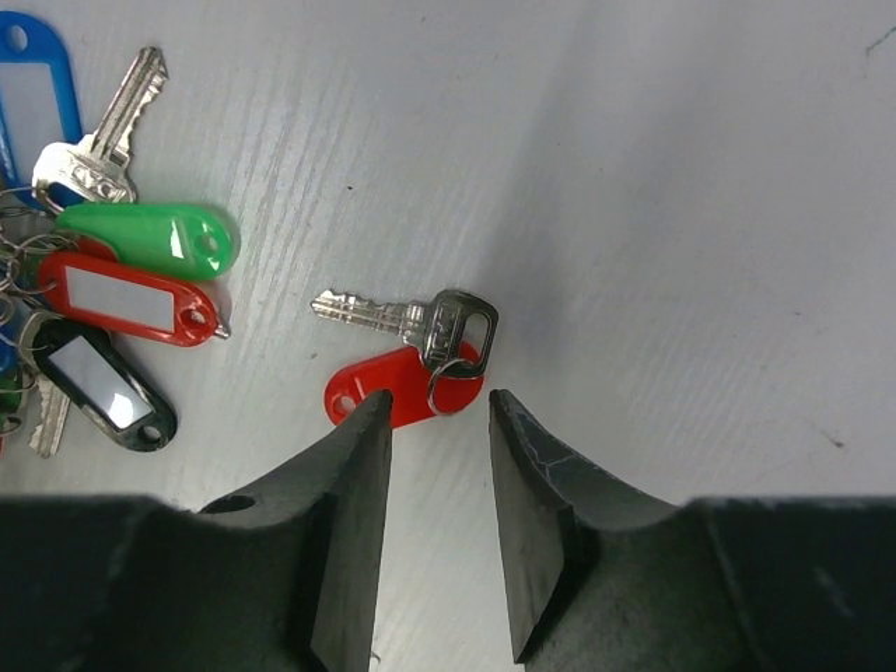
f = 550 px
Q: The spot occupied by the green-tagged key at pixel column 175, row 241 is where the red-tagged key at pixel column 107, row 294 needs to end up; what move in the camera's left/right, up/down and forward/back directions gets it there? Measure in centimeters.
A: 2 centimeters right; 1 centimeter up; 0 centimeters back
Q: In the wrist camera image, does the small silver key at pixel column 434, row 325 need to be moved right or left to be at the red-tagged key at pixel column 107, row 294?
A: left
